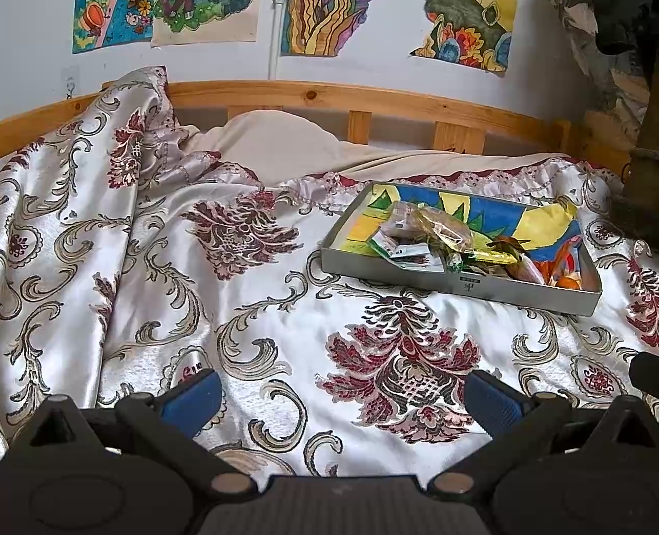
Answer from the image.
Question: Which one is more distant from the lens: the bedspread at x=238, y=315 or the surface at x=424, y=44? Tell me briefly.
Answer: The surface at x=424, y=44 is the farther one.

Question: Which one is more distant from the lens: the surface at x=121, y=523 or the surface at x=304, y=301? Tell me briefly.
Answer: The surface at x=304, y=301 is the farther one.

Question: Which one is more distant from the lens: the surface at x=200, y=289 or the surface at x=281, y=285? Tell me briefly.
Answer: The surface at x=281, y=285 is the farther one.

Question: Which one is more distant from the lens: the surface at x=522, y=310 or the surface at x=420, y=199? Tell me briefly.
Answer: The surface at x=420, y=199 is the farther one.

